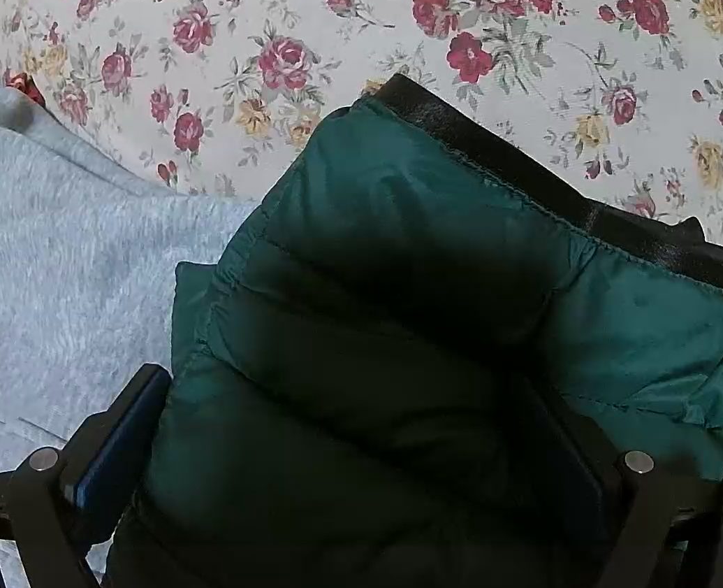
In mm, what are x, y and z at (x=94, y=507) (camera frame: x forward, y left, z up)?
(65, 51, -43)

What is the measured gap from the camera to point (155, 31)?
0.194 metres

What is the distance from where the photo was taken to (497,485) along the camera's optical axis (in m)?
0.102

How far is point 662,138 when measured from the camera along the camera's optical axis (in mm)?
164

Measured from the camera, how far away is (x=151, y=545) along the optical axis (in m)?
0.079

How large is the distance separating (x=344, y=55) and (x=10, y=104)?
20.9 centimetres

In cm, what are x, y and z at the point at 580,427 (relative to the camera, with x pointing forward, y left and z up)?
(8.5, -4.9, -3.1)

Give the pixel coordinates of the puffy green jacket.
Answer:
(416,326)

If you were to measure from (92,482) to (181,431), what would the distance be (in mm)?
29

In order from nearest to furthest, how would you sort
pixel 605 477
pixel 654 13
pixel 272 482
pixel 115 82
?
pixel 605 477
pixel 272 482
pixel 654 13
pixel 115 82

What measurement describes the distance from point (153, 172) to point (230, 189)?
0.052m

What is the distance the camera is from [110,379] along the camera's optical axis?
0.456ft

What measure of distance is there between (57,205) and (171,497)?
16.9cm

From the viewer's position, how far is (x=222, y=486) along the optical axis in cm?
8.7

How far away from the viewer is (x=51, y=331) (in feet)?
0.532

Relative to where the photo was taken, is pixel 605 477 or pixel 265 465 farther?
pixel 265 465

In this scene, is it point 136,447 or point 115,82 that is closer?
point 136,447

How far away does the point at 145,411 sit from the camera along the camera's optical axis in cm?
9.3
